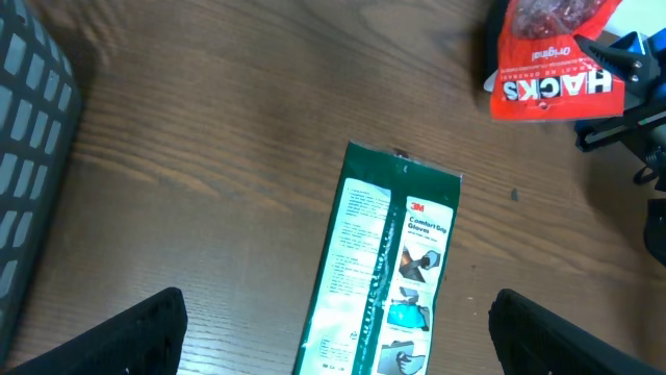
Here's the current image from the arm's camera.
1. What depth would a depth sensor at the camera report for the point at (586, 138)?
35.1 cm.
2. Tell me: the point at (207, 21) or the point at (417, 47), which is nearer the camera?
The point at (207, 21).
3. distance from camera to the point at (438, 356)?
36.6 cm.
